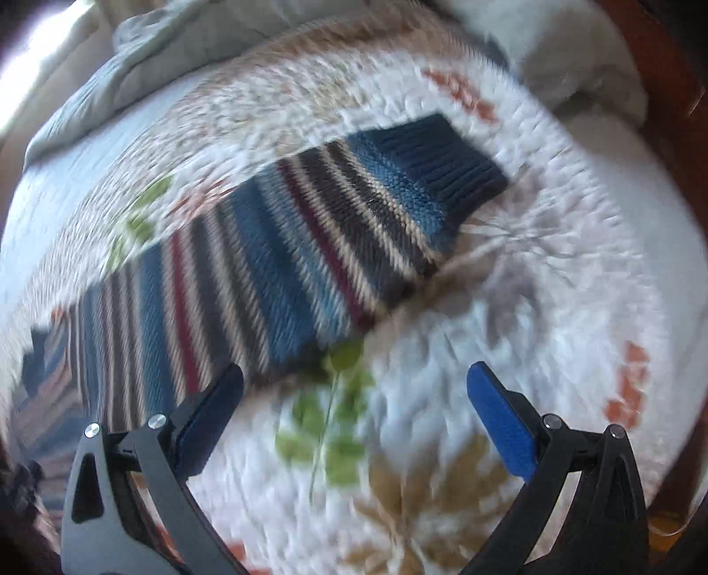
deeper of the spot at (346, 481) and the spot at (538, 285): the spot at (538, 285)
the spot at (316, 450) depth value: 136 mm
depth at the spot at (164, 348): 162 mm
lens-to-spot at (329, 82) distance: 226 mm
the spot at (415, 360) z distance from camera: 148 mm
